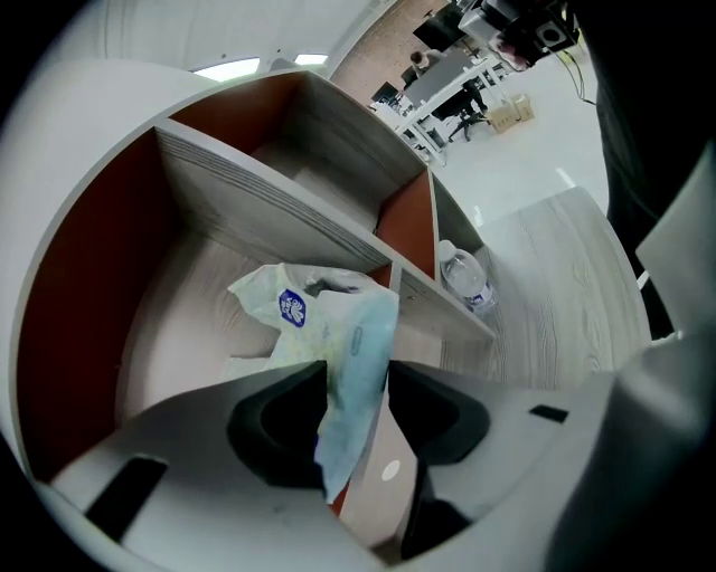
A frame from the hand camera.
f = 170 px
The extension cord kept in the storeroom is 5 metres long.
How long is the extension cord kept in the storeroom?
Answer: 5 metres
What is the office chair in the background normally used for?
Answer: It is used for sitting on, usually at a desk.
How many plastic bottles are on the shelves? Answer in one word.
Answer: One
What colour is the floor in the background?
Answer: White
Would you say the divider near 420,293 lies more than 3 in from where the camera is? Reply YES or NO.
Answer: YES
